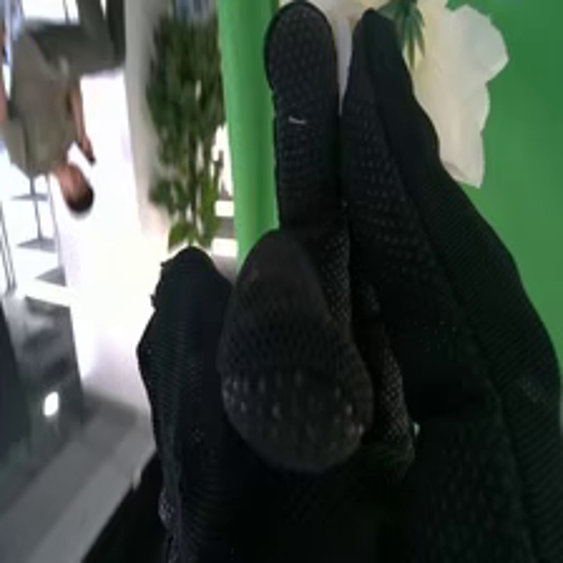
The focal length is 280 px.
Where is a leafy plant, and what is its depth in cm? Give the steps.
Pixel: (184, 91)
Edge pixels: (156, 132), (216, 129)
Apparent size = √((216 - 156)² + (132 - 129)²) = 60 px
Physical size ≈ 53.7 cm
Depth = focal length × physical size / apparent size = 280 × 53.7 / 60 = 250.6 cm
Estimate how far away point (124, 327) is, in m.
2.761
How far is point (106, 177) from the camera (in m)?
2.526
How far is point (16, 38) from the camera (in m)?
1.718
